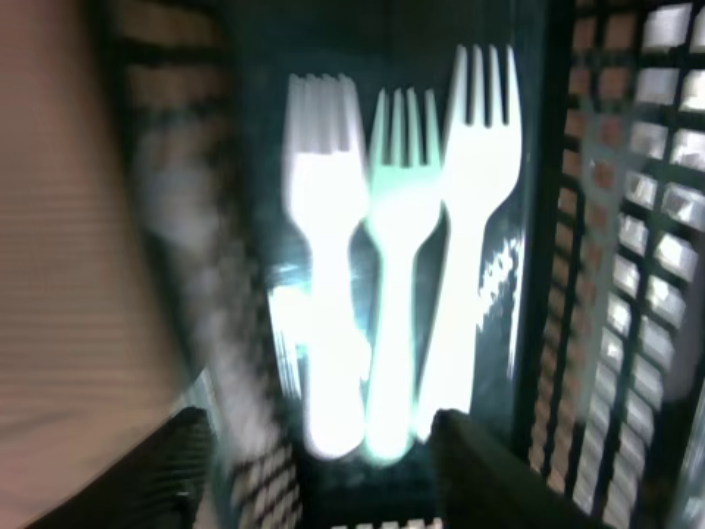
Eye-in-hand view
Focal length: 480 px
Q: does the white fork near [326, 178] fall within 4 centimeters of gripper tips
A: nope
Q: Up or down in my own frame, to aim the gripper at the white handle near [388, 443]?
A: down
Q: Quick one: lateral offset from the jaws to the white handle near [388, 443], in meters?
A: right by 0.035 meters
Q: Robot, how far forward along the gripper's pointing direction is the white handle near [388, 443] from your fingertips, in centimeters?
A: approximately 9.2 centimeters
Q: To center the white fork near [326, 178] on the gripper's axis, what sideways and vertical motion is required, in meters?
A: right by 0.005 meters / up by 0.026 meters
